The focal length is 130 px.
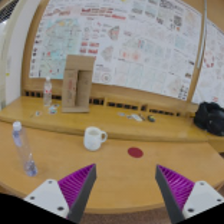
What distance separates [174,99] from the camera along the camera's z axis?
4.025 ft

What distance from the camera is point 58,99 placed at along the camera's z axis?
1.085 m

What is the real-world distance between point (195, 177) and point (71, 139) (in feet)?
2.419

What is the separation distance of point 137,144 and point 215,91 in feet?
4.547

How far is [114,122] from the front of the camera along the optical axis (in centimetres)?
86.4

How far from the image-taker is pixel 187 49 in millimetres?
1011

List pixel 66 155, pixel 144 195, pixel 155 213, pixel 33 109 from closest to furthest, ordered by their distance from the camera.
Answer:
pixel 144 195 < pixel 66 155 < pixel 33 109 < pixel 155 213

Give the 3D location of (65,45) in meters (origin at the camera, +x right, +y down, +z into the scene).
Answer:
(-0.430, -0.592, 0.945)

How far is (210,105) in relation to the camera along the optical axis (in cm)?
98.6

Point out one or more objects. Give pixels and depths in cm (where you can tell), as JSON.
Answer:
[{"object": "white mug", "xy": [93, 138], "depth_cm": 59.4}, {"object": "round wooden table", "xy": [117, 171], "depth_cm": 52.3}, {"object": "small red coaster-like disc", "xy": [135, 151], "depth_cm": 68.0}, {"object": "air conditioner", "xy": [6, 38]}, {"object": "black bag", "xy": [215, 118], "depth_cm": 90.2}, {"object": "clear plastic water bottle", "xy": [23, 147]}]

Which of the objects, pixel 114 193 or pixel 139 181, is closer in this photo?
pixel 114 193

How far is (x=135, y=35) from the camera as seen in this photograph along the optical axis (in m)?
0.953

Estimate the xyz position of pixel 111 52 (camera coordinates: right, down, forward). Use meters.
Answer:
(-0.017, -0.516, 1.003)

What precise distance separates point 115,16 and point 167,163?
120.6 cm

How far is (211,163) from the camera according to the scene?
2.023 ft

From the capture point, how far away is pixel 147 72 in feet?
3.586

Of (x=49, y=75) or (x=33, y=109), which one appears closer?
(x=33, y=109)

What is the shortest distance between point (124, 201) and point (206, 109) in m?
1.113
